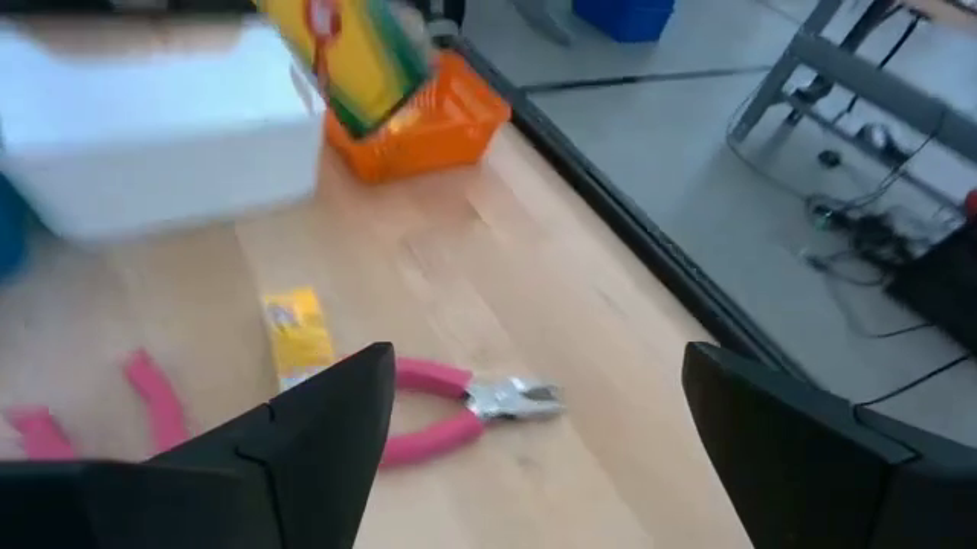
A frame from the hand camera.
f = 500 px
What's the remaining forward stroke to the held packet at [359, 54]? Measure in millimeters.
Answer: The held packet at [359, 54]: 269 millimeters.
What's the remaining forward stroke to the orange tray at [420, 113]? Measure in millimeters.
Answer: The orange tray at [420, 113]: 431 millimeters.
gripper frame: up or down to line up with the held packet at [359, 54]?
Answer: The gripper should go up.
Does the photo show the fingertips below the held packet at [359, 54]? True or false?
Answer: True.
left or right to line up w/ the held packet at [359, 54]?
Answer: From what I can see, left.
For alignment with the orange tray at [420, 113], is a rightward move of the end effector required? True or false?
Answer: False
